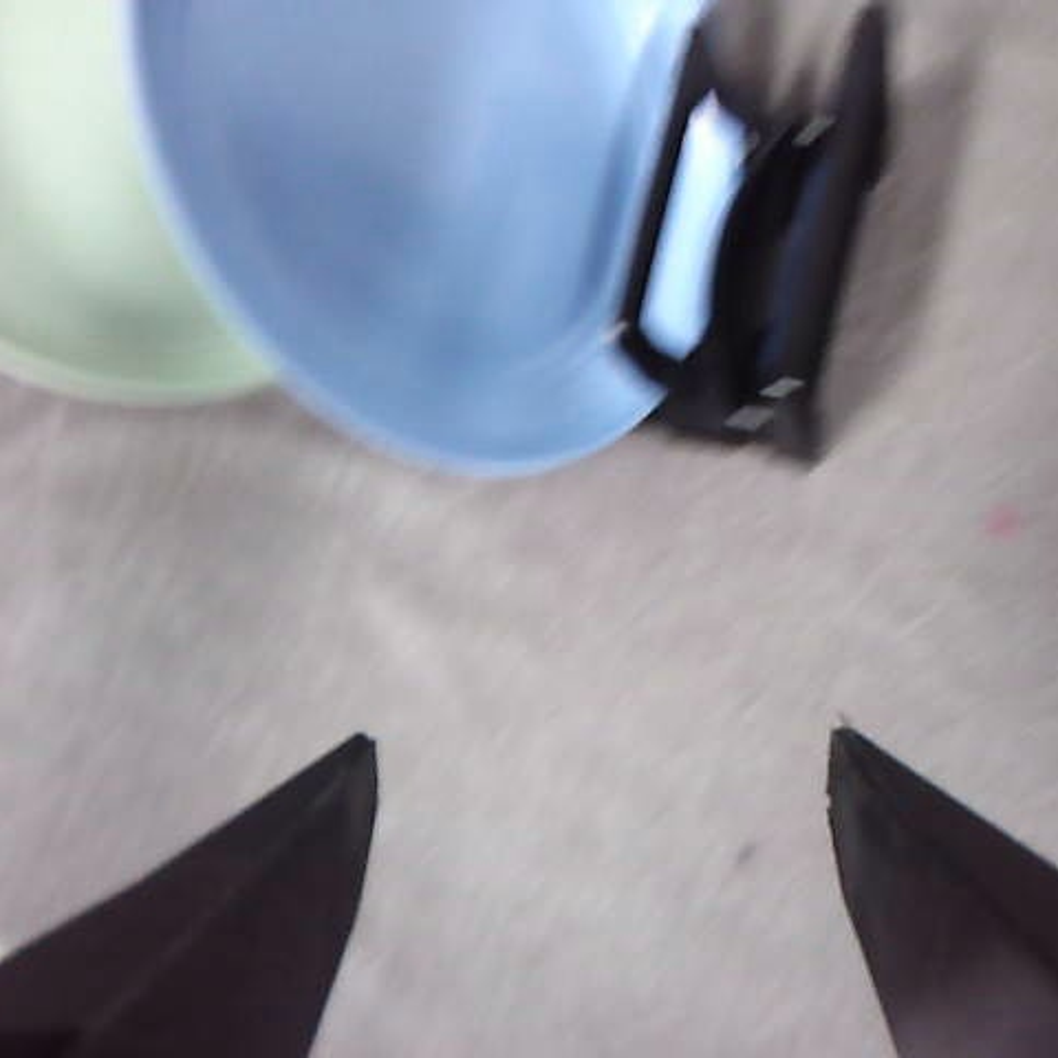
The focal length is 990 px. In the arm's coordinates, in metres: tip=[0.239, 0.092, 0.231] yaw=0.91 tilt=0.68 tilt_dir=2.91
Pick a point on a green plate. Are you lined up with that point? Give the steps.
Green plate: pixel (23, 241)
Spot straight below the gripper: (803, 770)
Error right in the image ≈ -0.225 m
Error up in the image ≈ 0.159 m
Image right, in the arm's axes = (cos(yaw), sin(yaw)) = (cos(0.91), sin(0.91)) = (0.614, 0.790)
Image up, in the arm's axes = (-sin(yaw), cos(yaw)) = (-0.790, 0.614)
Move = error right × image right + error up × image up = -0.225 × (0.614, 0.790) + 0.159 × (-0.790, 0.614) = (-0.264, -0.080) m
Goal = tip + move = (0.239, 0.092) + (-0.264, -0.080) = (-0.025, 0.012) m
Length of the move = √((-0.264)² + (-0.080)²) = 0.276 m
Lined up (within 0.02 m)? 0.276 ≥ 0.02, so no
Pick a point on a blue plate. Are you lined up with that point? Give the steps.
Blue plate: pixel (400, 188)
Spot straight below the gripper: (803, 770)
Error right in the image ≈ -0.098 m
Error up in the image ≈ 0.162 m
Image right, in the arm's axes = (cos(yaw), sin(yaw)) = (cos(0.91), sin(0.91)) = (0.614, 0.790)
Image up, in the arm's axes = (-sin(yaw), cos(yaw)) = (-0.790, 0.614)
Move = error right × image right + error up × image up = -0.098 × (0.614, 0.790) + 0.162 × (-0.790, 0.614) = (-0.188, 0.022) m
Goal = tip + move = (0.239, 0.092) + (-0.188, 0.022) = (0.051, 0.114) m
Length of the move = √((-0.188)² + 0.022²) = 0.189 m
Lined up (within 0.02 m)? 0.189 ≥ 0.02, so no
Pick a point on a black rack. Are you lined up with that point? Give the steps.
Black rack: pixel (836, 155)
Spot straight below the gripper: (803, 770)
Error right in the image ≈ 0.024 m
Error up in the image ≈ 0.162 m
Image right, in the arm's axes = (cos(yaw), sin(yaw)) = (cos(0.91), sin(0.91)) = (0.614, 0.790)
Image up, in the arm's axes = (-sin(yaw), cos(yaw)) = (-0.790, 0.614)
Move = error right × image right + error up × image up = 0.024 × (0.614, 0.790) + 0.162 × (-0.790, 0.614) = (-0.113, 0.118) m
Goal = tip + move = (0.239, 0.092) + (-0.113, 0.118) = (0.126, 0.210) m
Length of the move = √((-0.113)² + 0.118²) = 0.163 m
Lined up (within 0.02 m)? 0.163 ≥ 0.02, so no
